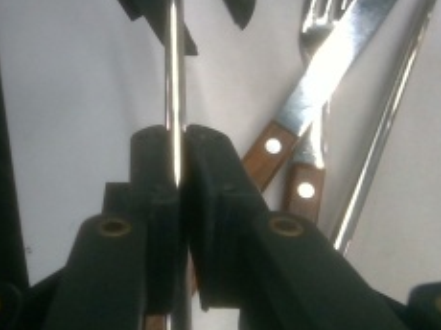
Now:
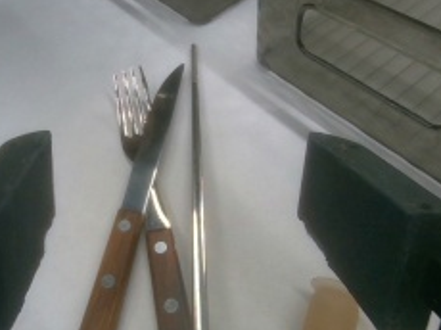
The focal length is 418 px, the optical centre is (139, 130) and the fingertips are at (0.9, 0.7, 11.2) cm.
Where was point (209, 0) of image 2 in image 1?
out of view
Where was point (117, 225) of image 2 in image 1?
[264, 142]
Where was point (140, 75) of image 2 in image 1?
out of view
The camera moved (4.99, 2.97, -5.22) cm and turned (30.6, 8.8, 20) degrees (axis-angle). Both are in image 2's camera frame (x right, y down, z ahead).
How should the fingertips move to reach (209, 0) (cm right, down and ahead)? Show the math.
Same point in image 1: out of view, so can't triangulate
Estimated depth ≈ 29.0 cm
Right of the camera = (x - centre x) × depth / focal length = (209 - 139) × 29.0 / 418 = 4.9 cm
Down from the camera = (y - centre y) × depth / focal length = (0 - 130) × 29.0 / 418 = -9.0 cm
From the fingertips = (right, down, depth) - fingertips = (4.9, -9.0, 29.0) - (0.9, 0.7, 11.2) = (4.0, -9.7, 17.8) cm
Between the fingers? no
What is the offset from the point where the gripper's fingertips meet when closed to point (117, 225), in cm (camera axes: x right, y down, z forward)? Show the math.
Same point in image 1: (264, 142)
Lens distortion: small
Corrected for the turn = (264, 142) rotated by (-30.6, -8.8, -20) degrees = (248, 342)
Shift in x = 248 - 117 = 131 px
Pixels from centre = 248 - 139 = 109 px
Depth = (focal length × move right - pixels from centre × move ahead) / shift = (418 × 4.99 - 109 × (-5.22)) / 131 = (2085.82 - (-568.98)) / 131 = 2654.8 / 131 = 20.3 cm
Right of the camera = (x - centre x) × depth / focal length = (117 - 139) × 20.3 / 418 = -1.1 cm
Down from the camera = (y - centre y) × depth / focal length = (225 - 130) × 20.3 / 418 = 4.6 cm
From the fingertips = (right, down, depth) - fingertips = (-1.1, 4.6, 20.3) - (0.9, 0.7, 11.2) = (-2.0, 3.9, 9.1) cm
Between the fingers? no
